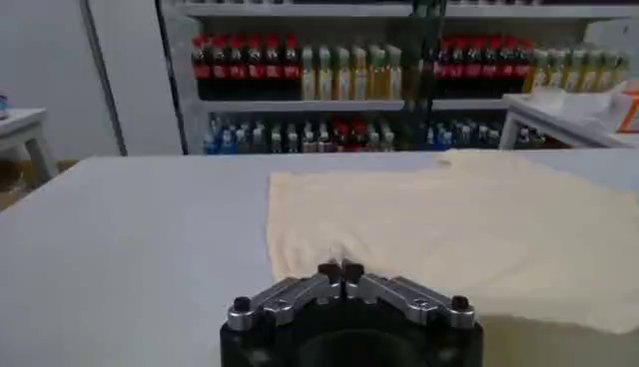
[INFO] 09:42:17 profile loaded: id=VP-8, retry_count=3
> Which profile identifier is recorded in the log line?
VP-8
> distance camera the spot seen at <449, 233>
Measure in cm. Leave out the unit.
43.4
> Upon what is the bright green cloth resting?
The cloth is cream-coloured rather than bright green, and it rests on a white table.
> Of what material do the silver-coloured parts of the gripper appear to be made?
They appear to be made of metal.
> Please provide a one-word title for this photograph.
Tabletop
